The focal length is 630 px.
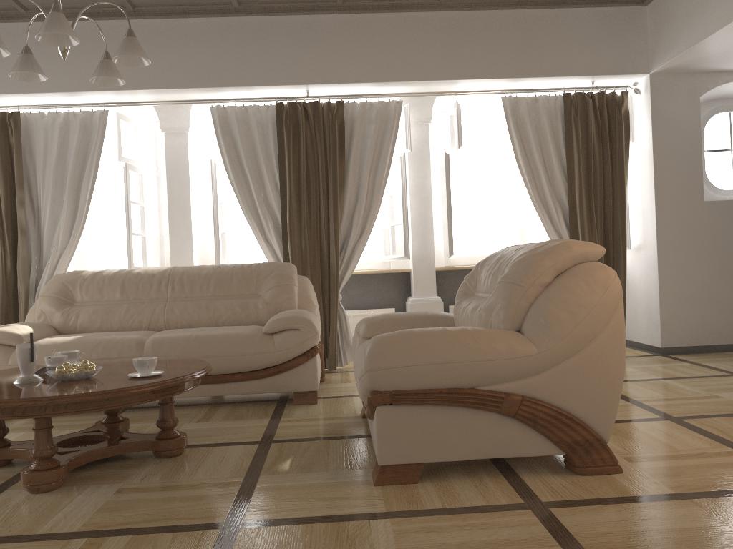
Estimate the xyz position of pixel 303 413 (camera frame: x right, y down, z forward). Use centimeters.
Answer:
(-36, 80, 364)

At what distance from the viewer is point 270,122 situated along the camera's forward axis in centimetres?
521

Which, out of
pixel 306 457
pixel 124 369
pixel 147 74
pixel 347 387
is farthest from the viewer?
pixel 147 74

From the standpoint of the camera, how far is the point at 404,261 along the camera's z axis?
5.99 metres

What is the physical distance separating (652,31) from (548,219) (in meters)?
1.70

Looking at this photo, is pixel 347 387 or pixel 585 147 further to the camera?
pixel 585 147

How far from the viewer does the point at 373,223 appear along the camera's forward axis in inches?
208

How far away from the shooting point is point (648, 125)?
17.2ft

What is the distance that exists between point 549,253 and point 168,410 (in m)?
1.81

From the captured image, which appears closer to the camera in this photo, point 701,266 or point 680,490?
point 680,490

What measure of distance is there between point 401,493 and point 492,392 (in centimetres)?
49

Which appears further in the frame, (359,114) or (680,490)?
(359,114)

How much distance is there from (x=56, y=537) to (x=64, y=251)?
358 cm

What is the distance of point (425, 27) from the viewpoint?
509 centimetres

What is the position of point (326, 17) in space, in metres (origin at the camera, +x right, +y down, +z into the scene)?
(-0.32, -2.05, 5.05)

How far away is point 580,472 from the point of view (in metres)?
2.37

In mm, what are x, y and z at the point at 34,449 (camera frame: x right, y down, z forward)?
(-1296, 684, 2480)

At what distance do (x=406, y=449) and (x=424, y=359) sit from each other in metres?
0.34

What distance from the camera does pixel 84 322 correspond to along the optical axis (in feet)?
14.1

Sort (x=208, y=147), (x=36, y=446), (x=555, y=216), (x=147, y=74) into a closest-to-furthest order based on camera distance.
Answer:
(x=36, y=446) < (x=147, y=74) < (x=555, y=216) < (x=208, y=147)

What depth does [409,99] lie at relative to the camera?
556 cm

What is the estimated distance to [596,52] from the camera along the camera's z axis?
5.16m

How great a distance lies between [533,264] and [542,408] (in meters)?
0.57
